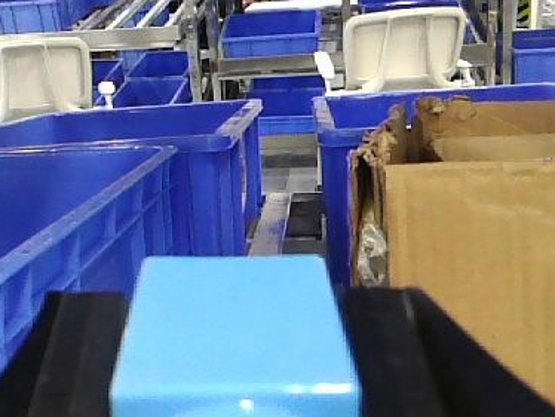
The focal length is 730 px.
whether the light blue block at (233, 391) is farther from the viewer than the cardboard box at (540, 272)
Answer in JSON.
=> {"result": false}
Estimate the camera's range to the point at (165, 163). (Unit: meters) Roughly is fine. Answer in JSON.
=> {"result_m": 0.58}
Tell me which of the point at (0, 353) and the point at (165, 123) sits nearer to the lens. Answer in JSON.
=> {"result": "point at (0, 353)"}
